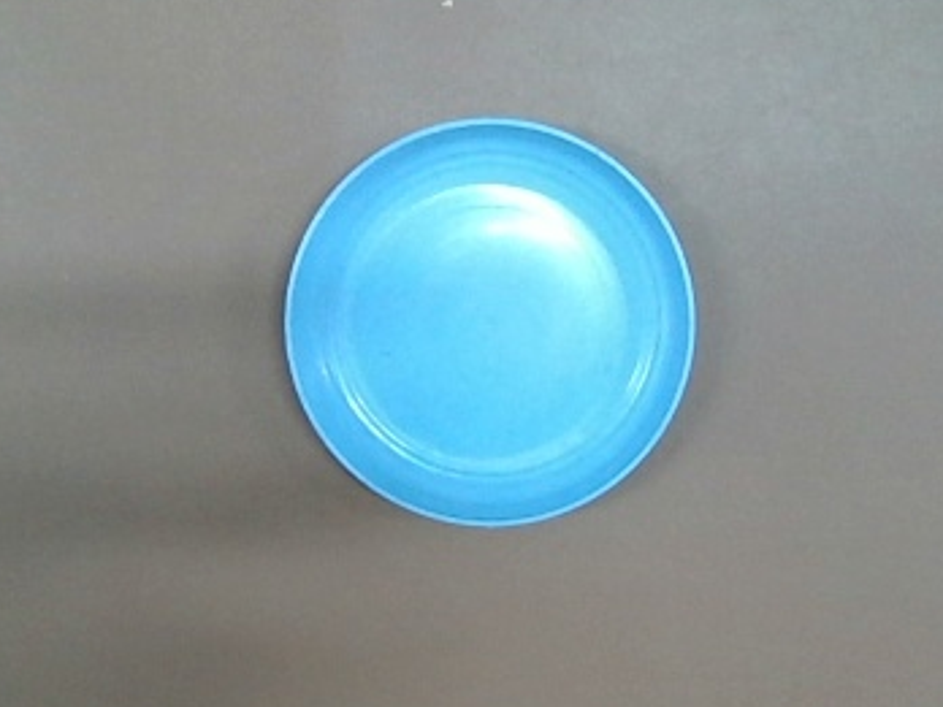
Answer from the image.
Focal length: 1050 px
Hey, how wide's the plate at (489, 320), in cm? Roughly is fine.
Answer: Something like 20 cm.
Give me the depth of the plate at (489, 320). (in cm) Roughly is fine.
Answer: Close to 52 cm.
